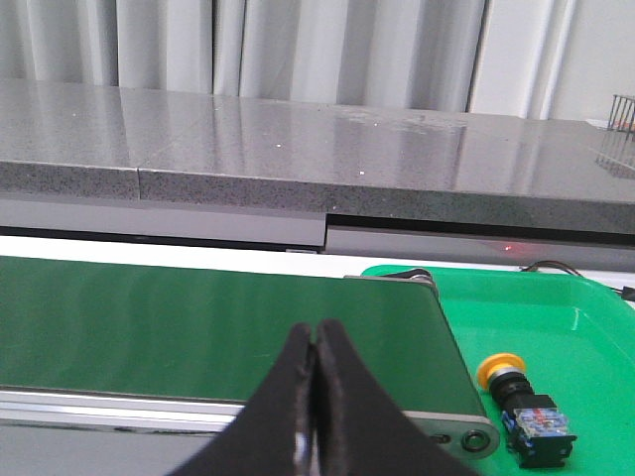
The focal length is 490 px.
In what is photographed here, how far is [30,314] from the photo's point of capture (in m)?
0.34

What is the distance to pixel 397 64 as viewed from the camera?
1.10 meters

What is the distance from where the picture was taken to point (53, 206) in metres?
0.59

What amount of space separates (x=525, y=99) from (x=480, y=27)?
19.1cm

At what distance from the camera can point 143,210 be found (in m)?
0.59

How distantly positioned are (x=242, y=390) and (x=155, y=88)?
101.0 centimetres

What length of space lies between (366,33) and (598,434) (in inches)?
37.29

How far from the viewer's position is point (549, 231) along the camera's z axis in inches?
23.69

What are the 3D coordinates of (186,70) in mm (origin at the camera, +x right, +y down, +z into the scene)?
(-290, -352, 1112)

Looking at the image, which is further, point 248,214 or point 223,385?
point 248,214

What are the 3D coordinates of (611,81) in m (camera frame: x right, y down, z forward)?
(0.668, -0.325, 1.106)

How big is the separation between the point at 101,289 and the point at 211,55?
2.846 ft

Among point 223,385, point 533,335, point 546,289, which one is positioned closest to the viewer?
point 223,385

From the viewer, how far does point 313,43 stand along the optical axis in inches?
43.49

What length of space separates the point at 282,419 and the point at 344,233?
53.3 cm

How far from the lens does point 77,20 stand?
3.578ft

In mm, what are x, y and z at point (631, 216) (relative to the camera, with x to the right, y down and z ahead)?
(371, -12, 577)

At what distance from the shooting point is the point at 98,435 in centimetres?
28.5

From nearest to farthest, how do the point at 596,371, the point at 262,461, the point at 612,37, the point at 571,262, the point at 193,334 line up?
the point at 262,461, the point at 193,334, the point at 596,371, the point at 571,262, the point at 612,37

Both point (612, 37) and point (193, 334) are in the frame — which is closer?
point (193, 334)

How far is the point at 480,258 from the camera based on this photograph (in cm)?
61.1

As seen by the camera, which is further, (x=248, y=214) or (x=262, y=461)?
(x=248, y=214)

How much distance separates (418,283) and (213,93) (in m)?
0.87
